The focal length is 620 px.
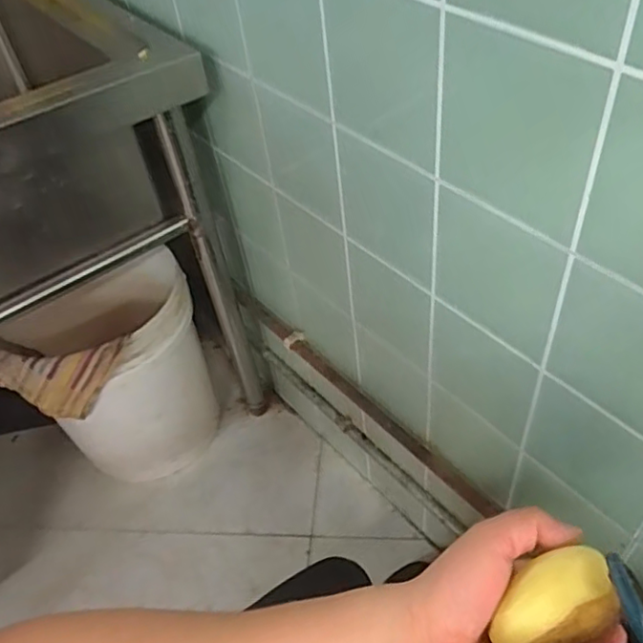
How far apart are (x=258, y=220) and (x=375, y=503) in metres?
0.598

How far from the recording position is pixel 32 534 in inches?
49.27

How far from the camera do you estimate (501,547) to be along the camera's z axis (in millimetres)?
349

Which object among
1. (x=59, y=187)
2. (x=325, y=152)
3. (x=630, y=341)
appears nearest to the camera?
(x=630, y=341)

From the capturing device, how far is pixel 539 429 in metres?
0.669

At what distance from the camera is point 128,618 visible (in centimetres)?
33.2

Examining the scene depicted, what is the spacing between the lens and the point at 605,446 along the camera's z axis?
61.6cm

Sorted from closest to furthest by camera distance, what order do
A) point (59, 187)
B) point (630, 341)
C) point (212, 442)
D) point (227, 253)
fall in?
point (630, 341) < point (59, 187) < point (227, 253) < point (212, 442)

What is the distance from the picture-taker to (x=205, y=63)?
2.543ft

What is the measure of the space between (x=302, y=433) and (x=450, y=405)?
550 mm

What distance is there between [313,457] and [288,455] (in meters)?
0.054

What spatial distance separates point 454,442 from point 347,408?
28.7 cm

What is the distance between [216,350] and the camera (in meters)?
1.401

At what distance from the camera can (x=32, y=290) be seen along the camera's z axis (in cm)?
85.5

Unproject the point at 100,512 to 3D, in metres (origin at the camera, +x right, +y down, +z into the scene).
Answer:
(-0.441, 0.385, 1.259)

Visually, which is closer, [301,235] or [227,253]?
[301,235]

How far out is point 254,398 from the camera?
4.606 ft

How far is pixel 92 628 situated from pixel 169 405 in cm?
83.5

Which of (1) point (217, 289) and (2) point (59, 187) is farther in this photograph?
(1) point (217, 289)

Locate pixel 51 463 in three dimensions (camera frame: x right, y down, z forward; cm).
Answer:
(-56.9, 30.3, 133.9)

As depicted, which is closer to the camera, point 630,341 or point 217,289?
point 630,341

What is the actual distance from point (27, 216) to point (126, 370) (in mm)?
302

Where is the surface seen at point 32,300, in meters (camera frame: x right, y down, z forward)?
(-0.387, -0.027, 0.867)
